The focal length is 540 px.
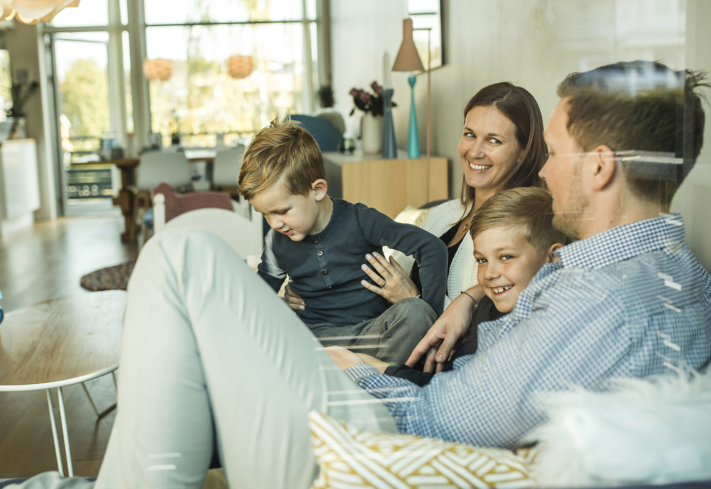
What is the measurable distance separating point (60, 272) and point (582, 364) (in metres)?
2.02

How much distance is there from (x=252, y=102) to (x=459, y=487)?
76 centimetres

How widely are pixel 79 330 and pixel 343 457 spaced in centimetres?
91

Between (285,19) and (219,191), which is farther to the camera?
(285,19)

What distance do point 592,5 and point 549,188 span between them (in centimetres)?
37

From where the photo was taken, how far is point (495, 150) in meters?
0.80

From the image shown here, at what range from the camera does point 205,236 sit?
62 cm

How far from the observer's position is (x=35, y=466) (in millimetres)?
827

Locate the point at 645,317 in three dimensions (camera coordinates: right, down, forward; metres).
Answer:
(0.32, 0.08, 0.59)

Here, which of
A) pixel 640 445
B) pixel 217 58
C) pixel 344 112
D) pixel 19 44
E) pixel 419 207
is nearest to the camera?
pixel 640 445

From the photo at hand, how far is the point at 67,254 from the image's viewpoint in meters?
1.90

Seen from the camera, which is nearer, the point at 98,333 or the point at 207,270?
the point at 207,270

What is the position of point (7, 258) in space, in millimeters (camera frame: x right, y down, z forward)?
(-1481, 60, 2299)

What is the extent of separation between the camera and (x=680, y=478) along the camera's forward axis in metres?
0.53

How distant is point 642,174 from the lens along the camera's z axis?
68 centimetres

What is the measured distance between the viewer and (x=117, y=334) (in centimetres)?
123

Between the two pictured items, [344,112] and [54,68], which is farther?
[344,112]

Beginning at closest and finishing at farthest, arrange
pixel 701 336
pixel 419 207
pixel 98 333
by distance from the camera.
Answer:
1. pixel 701 336
2. pixel 419 207
3. pixel 98 333

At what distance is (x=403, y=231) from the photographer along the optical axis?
762 mm

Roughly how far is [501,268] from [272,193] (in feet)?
1.06

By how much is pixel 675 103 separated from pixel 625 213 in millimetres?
187

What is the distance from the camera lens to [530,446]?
2.02ft

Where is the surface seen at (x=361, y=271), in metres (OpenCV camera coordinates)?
(0.01, 0.04, 0.74)
